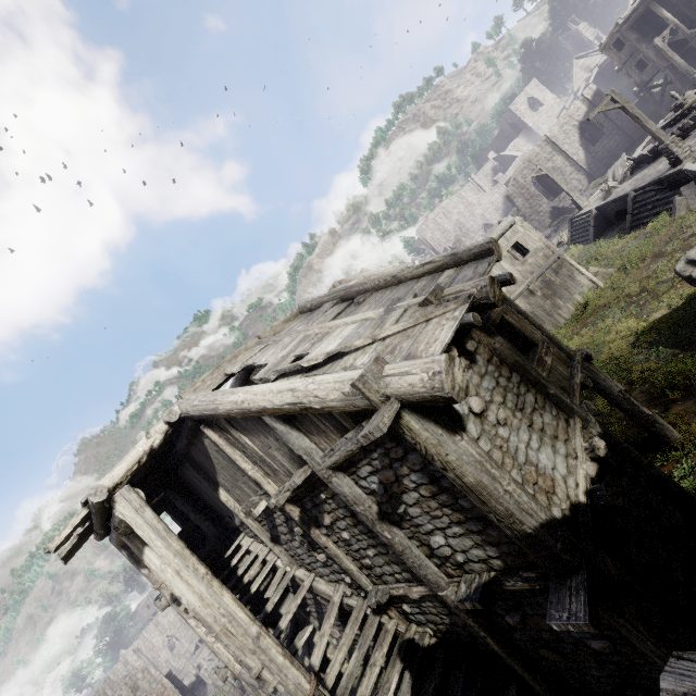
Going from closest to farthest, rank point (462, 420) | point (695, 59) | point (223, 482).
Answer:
point (462, 420)
point (223, 482)
point (695, 59)

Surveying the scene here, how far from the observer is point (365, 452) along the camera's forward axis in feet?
17.6

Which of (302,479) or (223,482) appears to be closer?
(302,479)

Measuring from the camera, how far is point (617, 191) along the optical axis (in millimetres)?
22047

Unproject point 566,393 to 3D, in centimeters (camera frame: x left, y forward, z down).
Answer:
(-419, 668, 87)

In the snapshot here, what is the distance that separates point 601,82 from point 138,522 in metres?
68.2

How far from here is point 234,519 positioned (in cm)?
1034

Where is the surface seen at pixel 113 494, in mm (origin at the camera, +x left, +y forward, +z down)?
(4456, 6617, 2781)

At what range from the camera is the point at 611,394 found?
770 centimetres

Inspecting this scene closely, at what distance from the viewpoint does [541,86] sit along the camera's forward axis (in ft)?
193

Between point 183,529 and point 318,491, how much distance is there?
838 centimetres

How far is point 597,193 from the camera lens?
26.2 meters

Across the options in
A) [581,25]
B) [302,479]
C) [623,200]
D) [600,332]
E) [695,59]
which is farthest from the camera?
[581,25]

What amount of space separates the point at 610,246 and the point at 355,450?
2206cm

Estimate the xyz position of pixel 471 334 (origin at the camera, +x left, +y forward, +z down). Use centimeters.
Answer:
(-217, 612, -24)

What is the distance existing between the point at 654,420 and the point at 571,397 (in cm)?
282

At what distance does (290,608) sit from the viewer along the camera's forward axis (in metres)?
8.48

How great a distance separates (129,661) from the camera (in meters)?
41.9

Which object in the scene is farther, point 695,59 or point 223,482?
point 695,59

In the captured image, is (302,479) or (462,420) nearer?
(462,420)

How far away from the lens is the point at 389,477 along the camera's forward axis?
533 cm

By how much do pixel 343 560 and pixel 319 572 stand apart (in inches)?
70.9

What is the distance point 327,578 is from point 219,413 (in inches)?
205
